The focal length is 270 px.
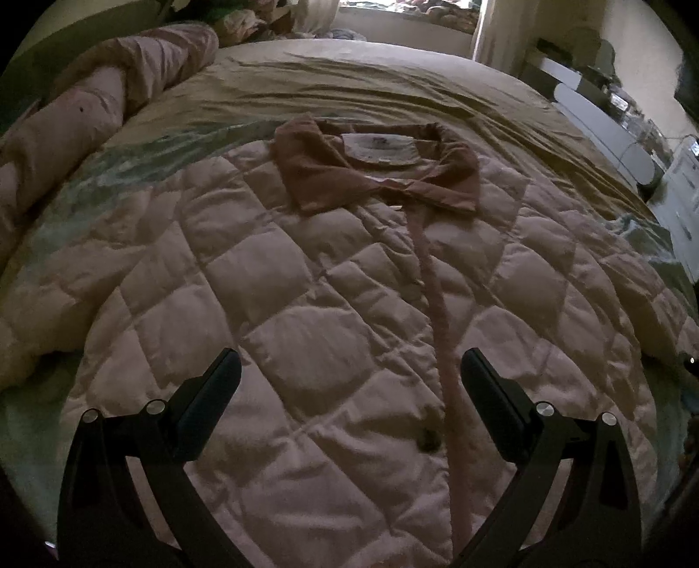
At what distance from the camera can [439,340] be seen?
0.16 meters

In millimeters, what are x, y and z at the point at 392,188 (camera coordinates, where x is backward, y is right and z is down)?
(-241, 40, -84)

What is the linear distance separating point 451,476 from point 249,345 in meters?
0.14

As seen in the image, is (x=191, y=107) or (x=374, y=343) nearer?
(x=374, y=343)

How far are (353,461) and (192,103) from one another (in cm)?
69.8

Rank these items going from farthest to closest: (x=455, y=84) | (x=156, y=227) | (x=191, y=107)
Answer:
(x=455, y=84)
(x=191, y=107)
(x=156, y=227)

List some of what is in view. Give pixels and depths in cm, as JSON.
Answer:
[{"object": "quilted pink jacket", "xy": [305, 306], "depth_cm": 17.4}, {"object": "button", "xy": [430, 439], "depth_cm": 12.7}, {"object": "bed", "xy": [393, 88], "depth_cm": 47.6}]

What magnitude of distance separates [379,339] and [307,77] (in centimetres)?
64.2

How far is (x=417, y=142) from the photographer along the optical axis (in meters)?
0.30

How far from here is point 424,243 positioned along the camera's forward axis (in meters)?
0.21

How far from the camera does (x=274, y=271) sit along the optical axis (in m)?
0.19

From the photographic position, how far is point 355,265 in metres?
0.19

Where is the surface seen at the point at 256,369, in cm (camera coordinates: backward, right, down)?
(-14.7, -5.5, 5.4)

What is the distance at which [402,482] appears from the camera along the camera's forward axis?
0.11m

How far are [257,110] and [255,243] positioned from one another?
343mm

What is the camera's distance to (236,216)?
213mm

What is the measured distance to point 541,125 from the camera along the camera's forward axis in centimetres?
48.8

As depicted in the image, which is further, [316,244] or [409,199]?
[409,199]
